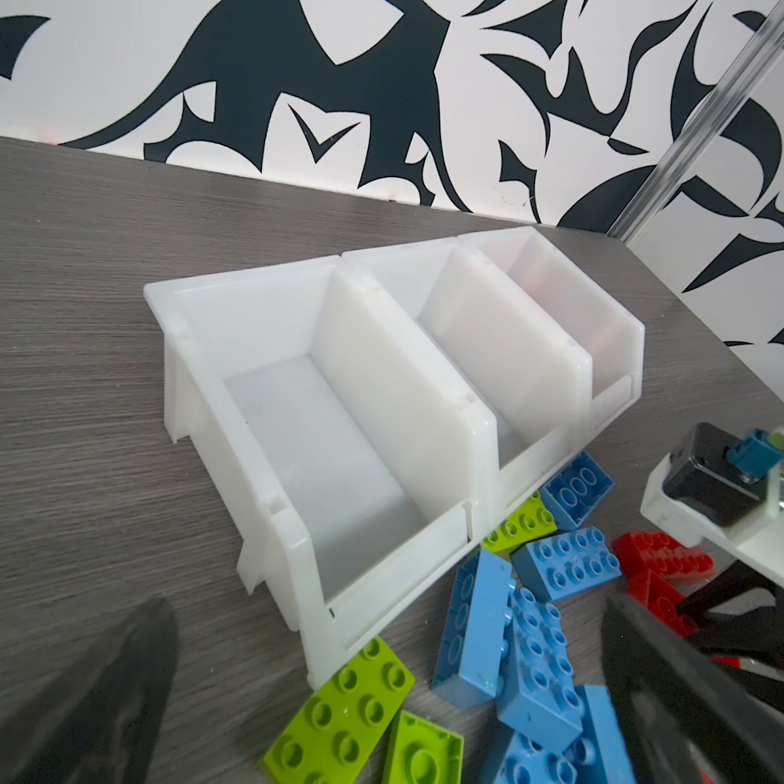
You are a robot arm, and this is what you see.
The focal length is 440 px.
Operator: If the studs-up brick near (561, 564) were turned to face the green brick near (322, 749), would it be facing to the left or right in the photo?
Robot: Left
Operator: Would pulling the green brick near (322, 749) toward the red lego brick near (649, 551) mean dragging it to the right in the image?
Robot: Yes
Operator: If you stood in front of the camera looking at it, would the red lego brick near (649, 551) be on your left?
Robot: Yes
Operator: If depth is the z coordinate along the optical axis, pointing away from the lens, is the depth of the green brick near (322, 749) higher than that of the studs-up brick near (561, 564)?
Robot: No
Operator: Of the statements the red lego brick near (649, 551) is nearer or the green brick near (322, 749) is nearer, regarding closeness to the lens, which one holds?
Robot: The green brick is nearer
